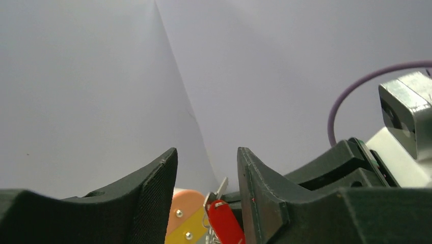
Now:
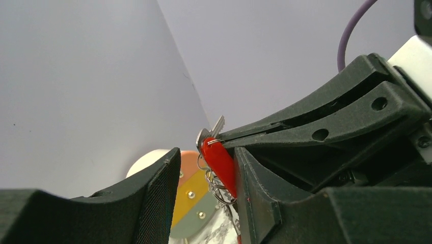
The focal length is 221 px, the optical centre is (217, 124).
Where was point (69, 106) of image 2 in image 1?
[80, 139]
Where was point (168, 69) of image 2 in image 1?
[175, 109]
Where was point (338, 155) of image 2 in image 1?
moved
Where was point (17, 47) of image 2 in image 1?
[45, 83]
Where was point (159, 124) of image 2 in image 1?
hidden
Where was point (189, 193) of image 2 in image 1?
[187, 234]
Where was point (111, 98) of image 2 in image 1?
[120, 133]
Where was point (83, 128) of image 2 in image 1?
[90, 160]
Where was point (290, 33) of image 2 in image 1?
[291, 85]
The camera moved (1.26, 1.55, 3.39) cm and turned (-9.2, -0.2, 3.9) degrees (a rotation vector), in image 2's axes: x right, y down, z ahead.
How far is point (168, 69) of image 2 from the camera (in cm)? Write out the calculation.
Same point in image 1: (175, 109)
Lens distortion: small
Without the rotation = (175, 109) rotated by (9.2, 0.2, -3.9) degrees = (173, 76)
Parallax in y = 76 - 69 = 7 px, too small to triangulate
Depth by eye ≈ 86.9 cm
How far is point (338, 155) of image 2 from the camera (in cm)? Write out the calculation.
Same point in image 1: it moved, so can't triangulate
Depth by eye ≈ 13.9 cm
